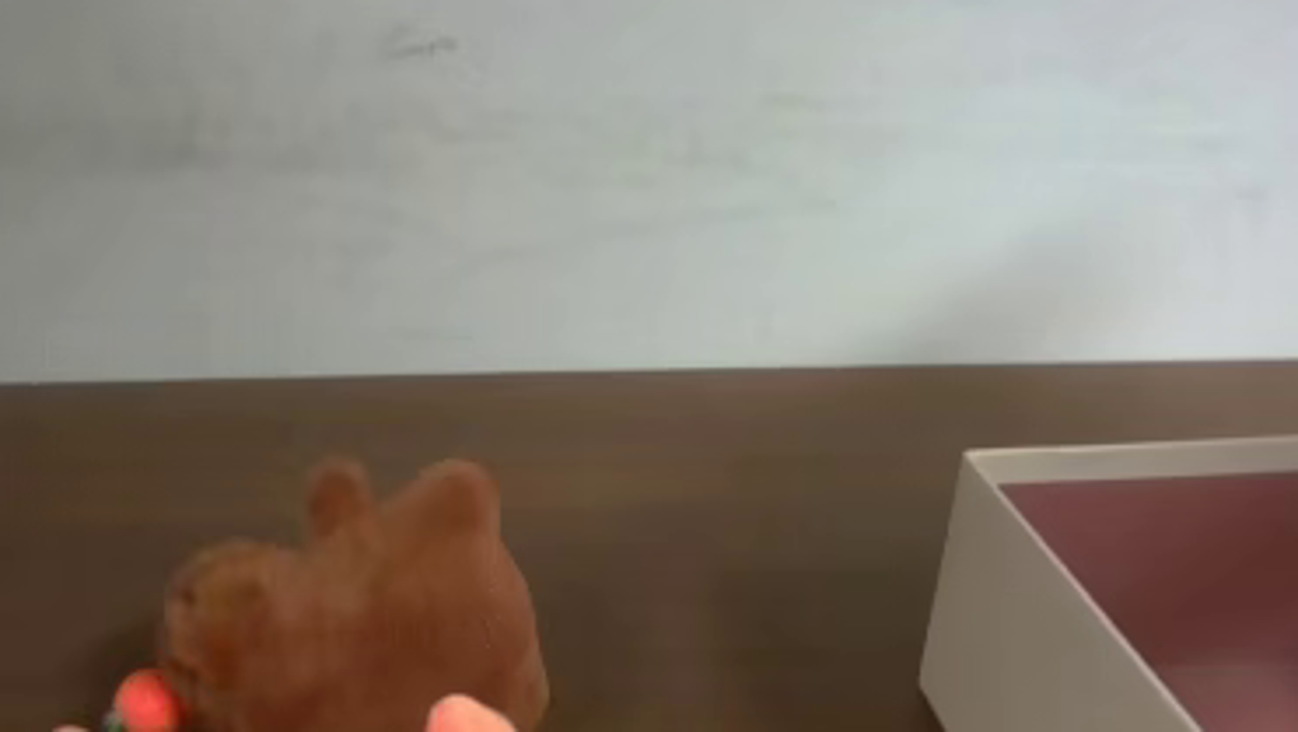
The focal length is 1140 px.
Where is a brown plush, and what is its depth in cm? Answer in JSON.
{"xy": [337, 632], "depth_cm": 32.3}
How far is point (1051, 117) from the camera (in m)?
0.588
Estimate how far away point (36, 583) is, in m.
0.440
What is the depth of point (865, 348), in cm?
64.1
